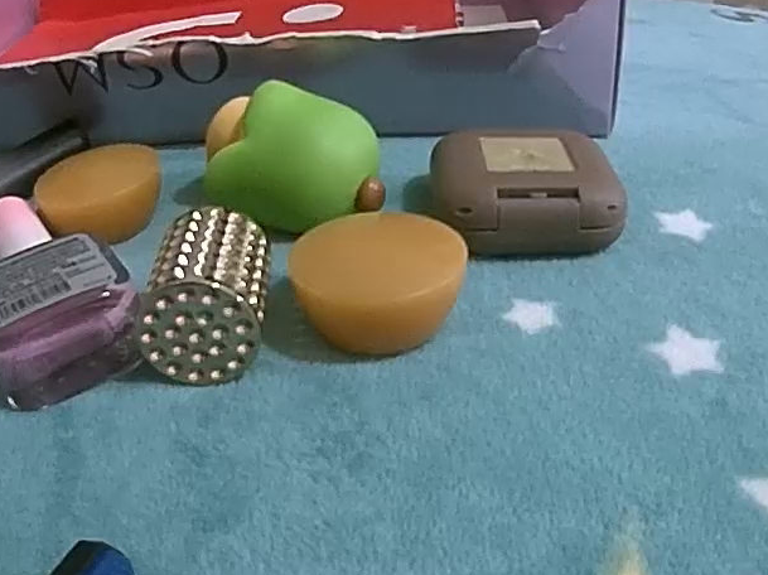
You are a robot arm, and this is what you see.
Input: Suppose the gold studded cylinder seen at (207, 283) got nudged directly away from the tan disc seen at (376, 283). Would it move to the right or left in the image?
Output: left
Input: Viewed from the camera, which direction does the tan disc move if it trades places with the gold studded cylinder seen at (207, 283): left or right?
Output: left
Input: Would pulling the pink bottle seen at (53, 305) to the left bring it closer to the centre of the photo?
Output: no
